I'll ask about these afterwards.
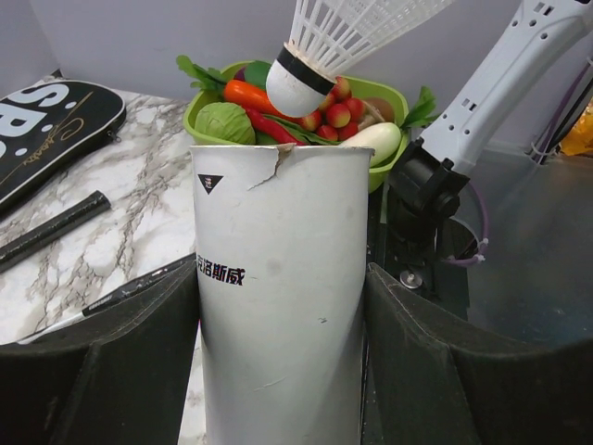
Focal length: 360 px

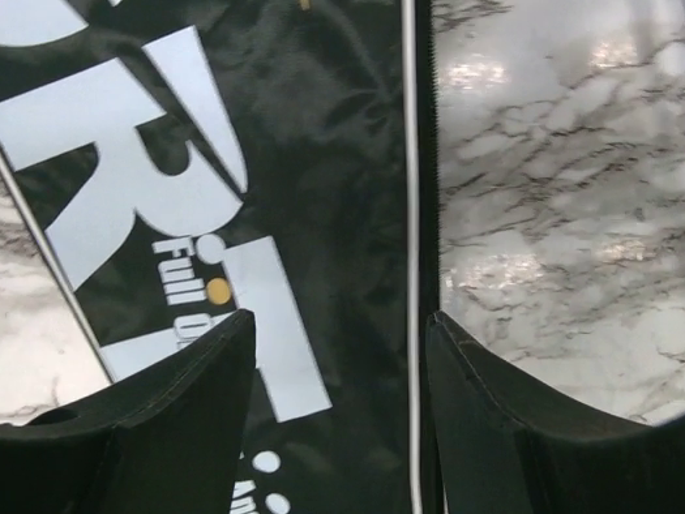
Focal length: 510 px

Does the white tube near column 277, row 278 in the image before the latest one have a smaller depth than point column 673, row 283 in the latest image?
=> Yes
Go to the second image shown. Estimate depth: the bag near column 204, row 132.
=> 23.8 cm
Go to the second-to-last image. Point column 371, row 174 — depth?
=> 52.2 cm
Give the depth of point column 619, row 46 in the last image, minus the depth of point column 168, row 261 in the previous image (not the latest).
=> -26.1 cm
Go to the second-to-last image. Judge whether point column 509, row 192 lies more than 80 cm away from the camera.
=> No
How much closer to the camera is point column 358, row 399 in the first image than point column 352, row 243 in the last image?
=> 11.1 cm
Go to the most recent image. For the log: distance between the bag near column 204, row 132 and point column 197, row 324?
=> 9.4 cm
